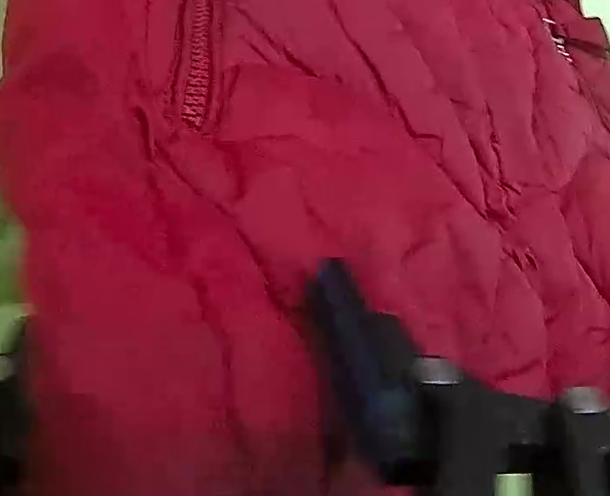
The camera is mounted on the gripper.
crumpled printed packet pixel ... No crumpled printed packet in this image.
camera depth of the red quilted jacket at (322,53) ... 189 millimetres.
